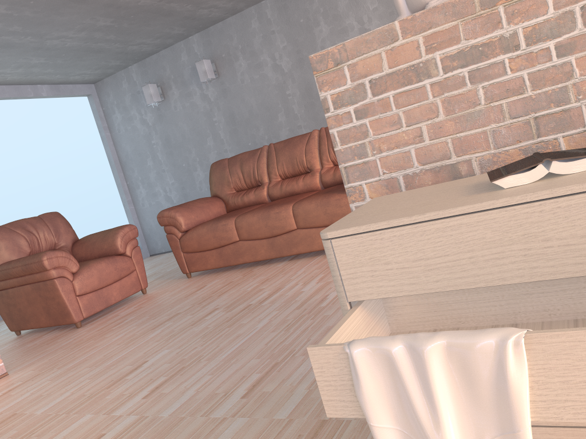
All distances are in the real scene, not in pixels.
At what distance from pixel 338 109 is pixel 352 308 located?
644 mm

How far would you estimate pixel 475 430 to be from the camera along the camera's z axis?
805mm

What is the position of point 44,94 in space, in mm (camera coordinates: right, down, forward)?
(-3035, -1533, 6194)

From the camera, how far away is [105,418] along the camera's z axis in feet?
6.60

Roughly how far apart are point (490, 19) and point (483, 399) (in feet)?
3.02

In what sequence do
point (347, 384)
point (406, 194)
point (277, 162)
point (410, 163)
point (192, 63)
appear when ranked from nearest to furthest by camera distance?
point (347, 384) → point (406, 194) → point (410, 163) → point (277, 162) → point (192, 63)

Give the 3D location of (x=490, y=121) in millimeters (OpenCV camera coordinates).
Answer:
(508, -252, 1304)

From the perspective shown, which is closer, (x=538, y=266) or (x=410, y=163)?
(x=538, y=266)

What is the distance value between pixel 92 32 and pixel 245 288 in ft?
10.3

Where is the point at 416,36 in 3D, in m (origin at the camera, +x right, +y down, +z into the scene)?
(0.33, -0.48, 1.34)

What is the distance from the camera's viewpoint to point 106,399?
2.21 meters

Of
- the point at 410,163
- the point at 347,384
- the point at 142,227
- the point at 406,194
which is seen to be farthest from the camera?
the point at 142,227

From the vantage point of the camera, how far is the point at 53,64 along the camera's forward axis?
5551mm

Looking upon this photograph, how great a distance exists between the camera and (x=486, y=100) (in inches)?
51.1

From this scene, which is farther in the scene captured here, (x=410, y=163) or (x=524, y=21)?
(x=410, y=163)

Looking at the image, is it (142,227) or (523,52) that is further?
(142,227)

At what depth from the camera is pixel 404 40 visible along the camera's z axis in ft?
4.44

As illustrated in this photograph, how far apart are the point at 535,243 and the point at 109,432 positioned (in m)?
1.66

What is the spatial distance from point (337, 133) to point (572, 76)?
24.3 inches

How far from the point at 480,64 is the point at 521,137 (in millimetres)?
212

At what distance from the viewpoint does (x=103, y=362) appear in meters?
2.77

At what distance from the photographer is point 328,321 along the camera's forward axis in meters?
2.39

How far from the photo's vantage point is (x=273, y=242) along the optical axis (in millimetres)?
4016
